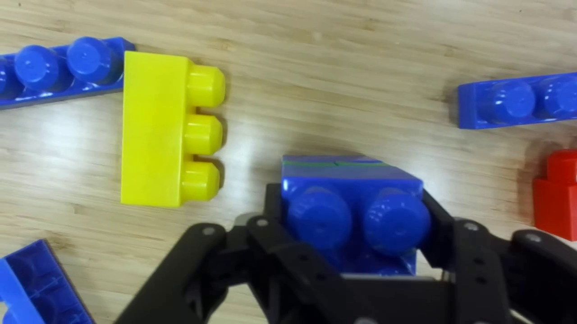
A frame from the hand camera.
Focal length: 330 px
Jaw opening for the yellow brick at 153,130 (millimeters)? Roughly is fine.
63 millimetres
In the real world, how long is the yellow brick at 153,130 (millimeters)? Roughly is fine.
96 millimetres
